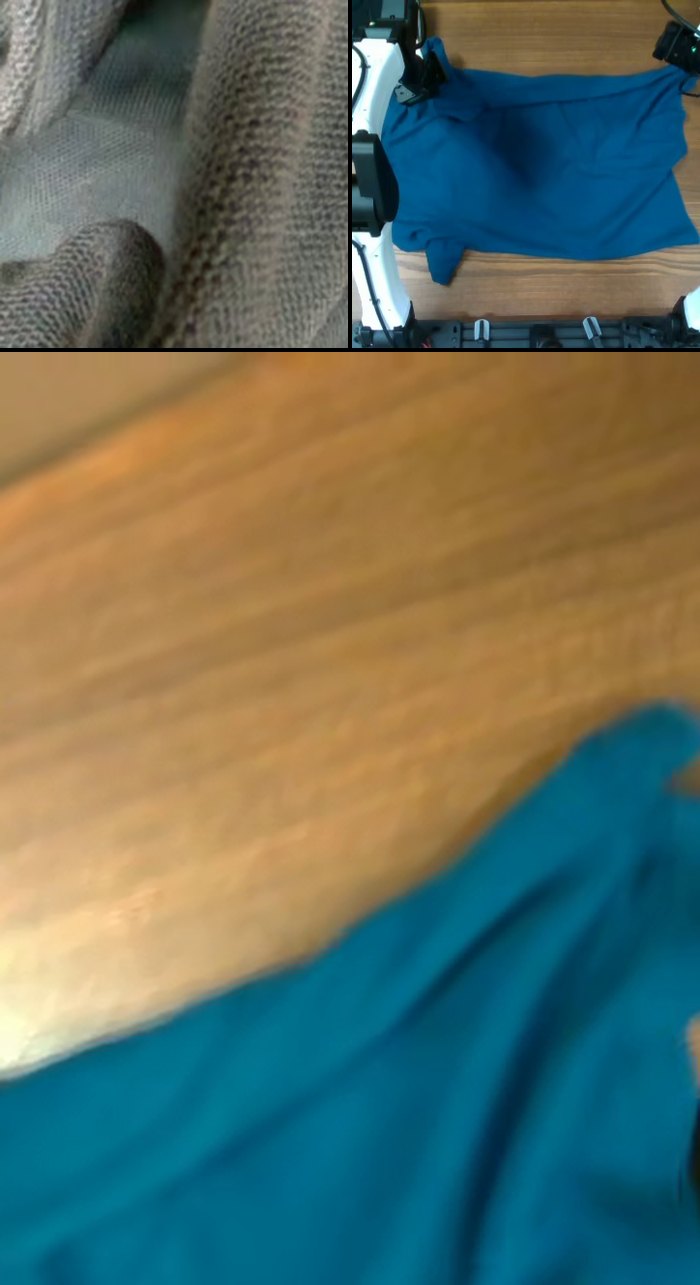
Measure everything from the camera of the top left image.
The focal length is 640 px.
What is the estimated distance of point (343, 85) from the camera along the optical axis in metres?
0.108

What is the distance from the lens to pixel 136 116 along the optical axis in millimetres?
151

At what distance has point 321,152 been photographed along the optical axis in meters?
0.108

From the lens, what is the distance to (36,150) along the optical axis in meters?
0.150

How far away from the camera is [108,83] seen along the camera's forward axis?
0.147 meters

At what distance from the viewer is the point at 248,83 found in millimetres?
98

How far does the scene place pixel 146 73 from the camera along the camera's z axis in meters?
0.148

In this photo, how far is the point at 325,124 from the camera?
0.108 m

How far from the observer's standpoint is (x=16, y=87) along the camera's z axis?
8.7 centimetres
